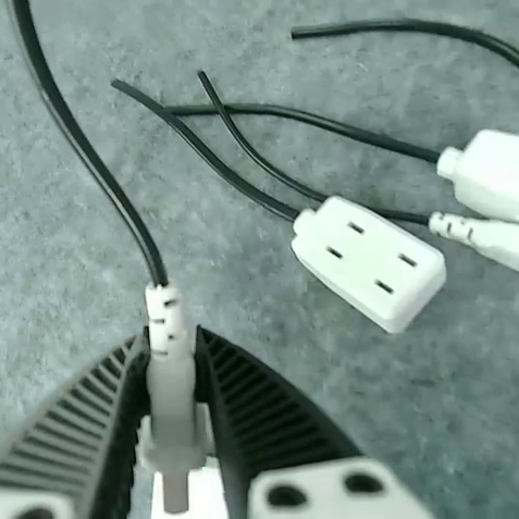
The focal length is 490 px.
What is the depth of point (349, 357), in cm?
18.8
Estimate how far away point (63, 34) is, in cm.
29.3
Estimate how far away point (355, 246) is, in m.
0.177
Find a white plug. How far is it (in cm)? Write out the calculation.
Position in the image: (388, 273)
Edges: (303, 211), (428, 302)
Apparent size = sqrt((428 - 303)^2 + (302 - 211)^2) = 155 px
Physical size: about 5.6 cm
Depth = focal length * physical size / apparent size = 490 * 5.6 / 155 = 17.7 cm
